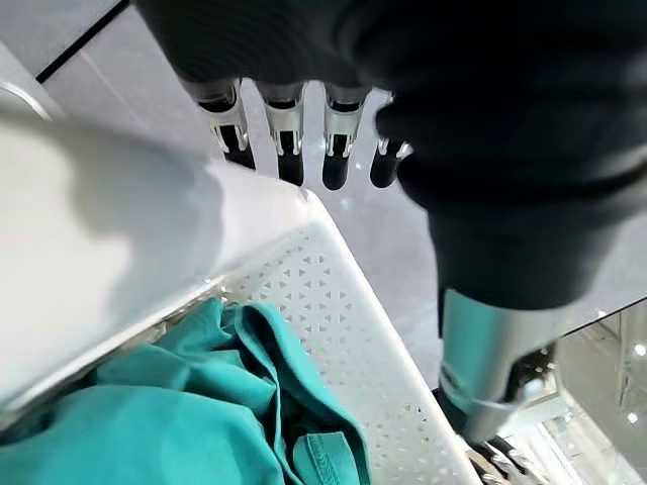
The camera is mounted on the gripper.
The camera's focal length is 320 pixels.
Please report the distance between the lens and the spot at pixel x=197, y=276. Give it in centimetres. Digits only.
15

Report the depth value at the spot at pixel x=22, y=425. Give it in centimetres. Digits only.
11

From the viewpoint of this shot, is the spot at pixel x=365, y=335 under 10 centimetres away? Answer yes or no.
no

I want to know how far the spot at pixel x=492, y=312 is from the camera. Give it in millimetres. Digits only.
104

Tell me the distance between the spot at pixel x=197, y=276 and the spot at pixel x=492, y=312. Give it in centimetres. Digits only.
12

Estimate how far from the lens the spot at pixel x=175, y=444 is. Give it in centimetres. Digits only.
12

